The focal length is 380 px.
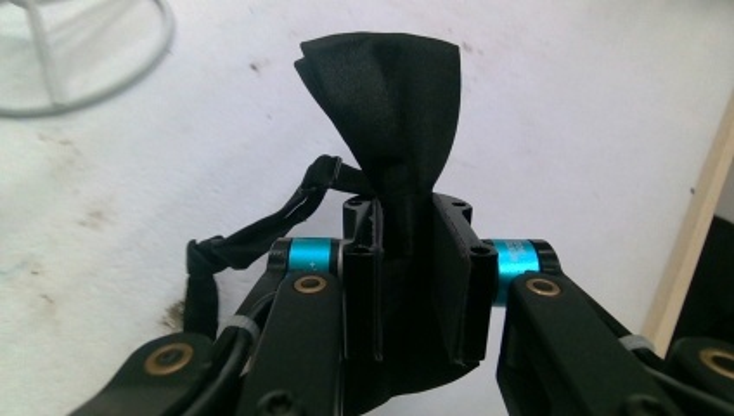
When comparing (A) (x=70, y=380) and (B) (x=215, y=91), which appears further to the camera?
(B) (x=215, y=91)

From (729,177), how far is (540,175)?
0.383ft

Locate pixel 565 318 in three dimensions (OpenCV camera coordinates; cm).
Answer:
(3.3, 1.8, 6.2)

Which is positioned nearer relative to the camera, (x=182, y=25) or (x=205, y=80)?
(x=205, y=80)

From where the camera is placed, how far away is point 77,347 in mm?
159

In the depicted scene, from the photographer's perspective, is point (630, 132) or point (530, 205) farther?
point (630, 132)

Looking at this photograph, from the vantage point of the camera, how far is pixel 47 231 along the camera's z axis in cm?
18.3

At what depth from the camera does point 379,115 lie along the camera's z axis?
88mm

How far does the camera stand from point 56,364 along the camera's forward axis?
0.15 m

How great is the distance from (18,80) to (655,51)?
428 millimetres

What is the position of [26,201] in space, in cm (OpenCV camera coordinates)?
(-17.3, -0.3, 19.0)

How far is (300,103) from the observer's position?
9.08 inches

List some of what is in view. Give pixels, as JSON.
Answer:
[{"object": "black bow tie", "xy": [395, 130]}]

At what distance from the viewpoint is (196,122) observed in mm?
219

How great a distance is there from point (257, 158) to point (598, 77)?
0.770 feet

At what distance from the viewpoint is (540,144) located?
22.6cm

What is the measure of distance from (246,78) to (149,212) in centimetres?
10.2

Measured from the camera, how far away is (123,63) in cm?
23.8
